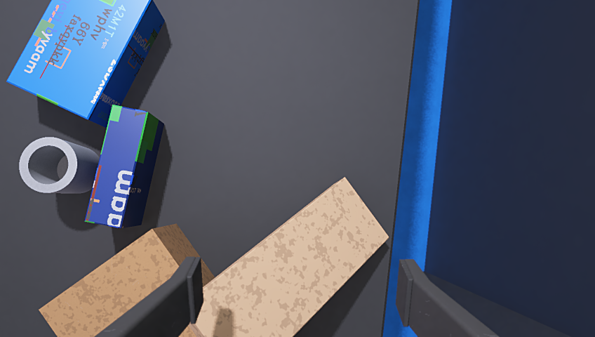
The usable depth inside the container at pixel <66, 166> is 3 cm.
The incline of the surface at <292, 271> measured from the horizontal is 29°.
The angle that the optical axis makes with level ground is 84°.
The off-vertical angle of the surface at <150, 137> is 0°.
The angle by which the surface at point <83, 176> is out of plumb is 1°.
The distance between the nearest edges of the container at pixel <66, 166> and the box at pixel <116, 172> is 1 cm.
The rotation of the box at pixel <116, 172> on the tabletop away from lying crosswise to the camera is 79°.
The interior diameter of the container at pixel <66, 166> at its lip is 2 cm.
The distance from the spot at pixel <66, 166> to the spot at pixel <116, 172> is 5 cm.
